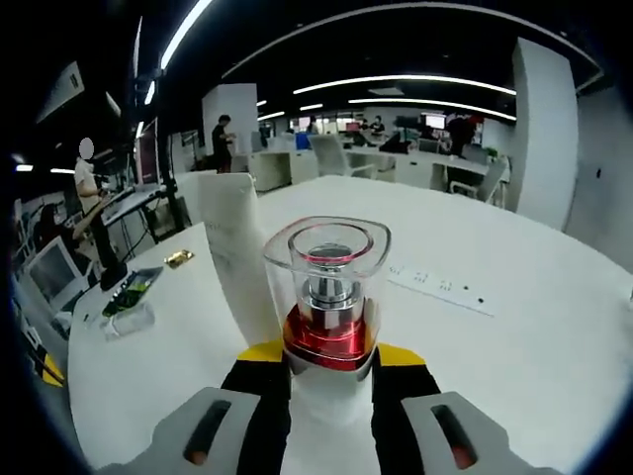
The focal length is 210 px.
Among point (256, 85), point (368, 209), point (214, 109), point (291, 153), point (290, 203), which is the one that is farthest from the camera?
point (256, 85)

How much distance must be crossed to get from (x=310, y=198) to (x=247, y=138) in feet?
13.74

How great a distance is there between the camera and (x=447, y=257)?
0.34 m

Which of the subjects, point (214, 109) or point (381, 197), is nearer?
point (381, 197)

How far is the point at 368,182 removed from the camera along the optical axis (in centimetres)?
83.1

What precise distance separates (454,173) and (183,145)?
5369 mm

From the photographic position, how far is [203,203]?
0.311 feet

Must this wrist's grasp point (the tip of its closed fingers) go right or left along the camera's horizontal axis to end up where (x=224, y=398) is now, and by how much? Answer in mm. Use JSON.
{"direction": "left", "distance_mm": 47}

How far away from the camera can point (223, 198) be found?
0.266 ft

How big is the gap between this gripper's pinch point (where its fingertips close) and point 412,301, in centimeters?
16.5

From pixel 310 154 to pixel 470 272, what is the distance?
246.6 cm

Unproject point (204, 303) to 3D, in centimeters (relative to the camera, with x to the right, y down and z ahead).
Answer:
(-18.7, 8.2, 26.4)

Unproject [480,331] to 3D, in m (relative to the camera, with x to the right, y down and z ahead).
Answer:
(0.189, 0.103, 0.198)

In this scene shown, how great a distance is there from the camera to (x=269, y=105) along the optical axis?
4353mm

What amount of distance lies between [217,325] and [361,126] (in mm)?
5468

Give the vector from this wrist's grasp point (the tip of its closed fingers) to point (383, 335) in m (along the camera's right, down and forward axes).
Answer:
(0.049, 0.043, 0.089)

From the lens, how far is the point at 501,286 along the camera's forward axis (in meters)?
0.26

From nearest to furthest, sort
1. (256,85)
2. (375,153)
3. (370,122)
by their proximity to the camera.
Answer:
1. (375,153)
2. (256,85)
3. (370,122)

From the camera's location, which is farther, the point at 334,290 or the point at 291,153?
the point at 291,153

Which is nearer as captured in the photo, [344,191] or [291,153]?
[344,191]

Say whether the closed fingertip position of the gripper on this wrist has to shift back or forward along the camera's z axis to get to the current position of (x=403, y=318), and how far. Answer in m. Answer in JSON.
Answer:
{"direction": "forward", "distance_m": 0.108}

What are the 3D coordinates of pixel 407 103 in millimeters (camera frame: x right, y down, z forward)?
(1854, -3436, 3828)

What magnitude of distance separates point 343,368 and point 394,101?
548.2 centimetres

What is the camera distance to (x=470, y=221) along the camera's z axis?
480 millimetres

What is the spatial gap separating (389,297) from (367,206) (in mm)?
359

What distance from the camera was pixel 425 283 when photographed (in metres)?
0.29

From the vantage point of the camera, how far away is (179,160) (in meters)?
3.69
